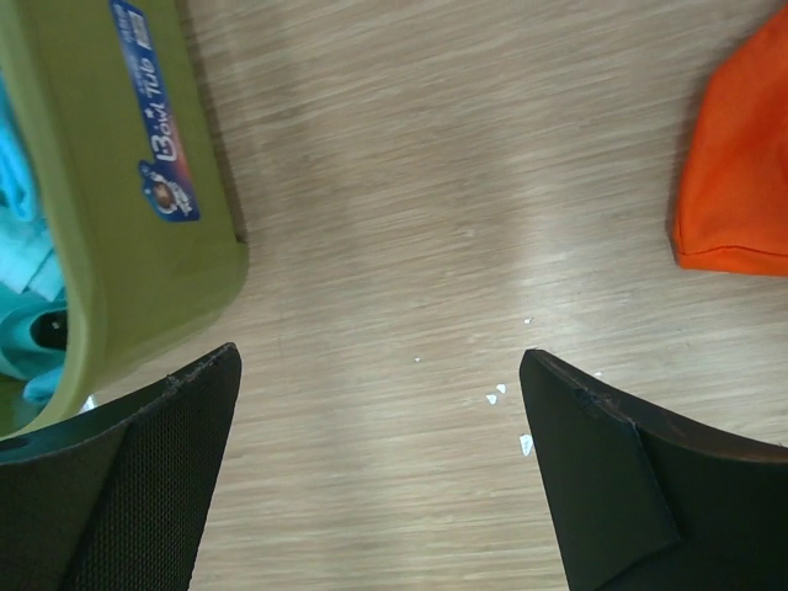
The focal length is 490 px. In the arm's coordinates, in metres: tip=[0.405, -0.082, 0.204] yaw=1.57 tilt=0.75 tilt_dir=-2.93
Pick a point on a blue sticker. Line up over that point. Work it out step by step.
Blue sticker: at (168, 187)
Where the gripper would land: (440, 285)
Error right in the image ≈ -0.140 m
Error up in the image ≈ 0.061 m
Image right, in the arm's axes = (cos(yaw), sin(yaw)) = (cos(1.57), sin(1.57)) = (0.001, 1.000)
Image up, in the arm's axes = (-sin(yaw), cos(yaw)) = (-1.000, 0.001)
Move = error right × image right + error up × image up = -0.140 × (0.001, 1.000) + 0.061 × (-1.000, 0.001) = (-0.061, -0.140) m
Target = tip + move = (0.405, -0.082) + (-0.061, -0.140) = (0.344, -0.222) m
Distance to move = √((-0.061)² + (-0.140)²) = 0.153 m
Lined up to begin with (within 0.02 m)? 0.153 ≥ 0.02, so no
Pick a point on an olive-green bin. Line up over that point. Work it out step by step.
Olive-green bin: at (152, 280)
Where the gripper would land: (440, 285)
Error right in the image ≈ -0.132 m
Error up in the image ≈ 0.014 m
Image right, in the arm's axes = (cos(yaw), sin(yaw)) = (cos(1.57), sin(1.57)) = (0.001, 1.000)
Image up, in the arm's axes = (-sin(yaw), cos(yaw)) = (-1.000, 0.001)
Move = error right × image right + error up × image up = -0.132 × (0.001, 1.000) + 0.014 × (-1.000, 0.001) = (-0.014, -0.132) m
Target = tip + move = (0.405, -0.082) + (-0.014, -0.132) = (0.391, -0.214) m
Distance to move = √((-0.014)² + (-0.132)²) = 0.133 m
Lined up to begin with (within 0.02 m)? 0.133 ≥ 0.02, so no
